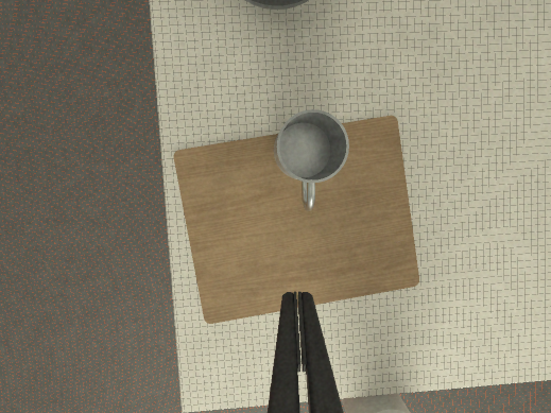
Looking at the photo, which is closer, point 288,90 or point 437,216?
point 288,90

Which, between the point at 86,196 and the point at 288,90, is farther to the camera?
the point at 86,196

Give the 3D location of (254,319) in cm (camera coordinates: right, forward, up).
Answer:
(-3.0, 48.2, -15.7)

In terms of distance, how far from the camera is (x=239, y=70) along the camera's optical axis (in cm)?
44.2

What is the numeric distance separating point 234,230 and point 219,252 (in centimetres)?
3.6

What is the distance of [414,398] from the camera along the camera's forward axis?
1341 mm

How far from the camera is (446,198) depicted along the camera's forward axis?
1.558 ft

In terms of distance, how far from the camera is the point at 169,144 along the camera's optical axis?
449mm

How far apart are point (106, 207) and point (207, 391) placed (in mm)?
908

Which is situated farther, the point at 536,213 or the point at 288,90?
the point at 536,213

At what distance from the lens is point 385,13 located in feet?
1.450

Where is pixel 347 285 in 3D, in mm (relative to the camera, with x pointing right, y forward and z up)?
(101, 481, -110)

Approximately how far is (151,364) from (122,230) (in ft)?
1.661

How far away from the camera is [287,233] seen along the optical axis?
46.8 centimetres

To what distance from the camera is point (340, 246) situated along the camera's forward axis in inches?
18.65

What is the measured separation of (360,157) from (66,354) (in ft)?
4.354

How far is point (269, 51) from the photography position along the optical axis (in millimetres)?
441
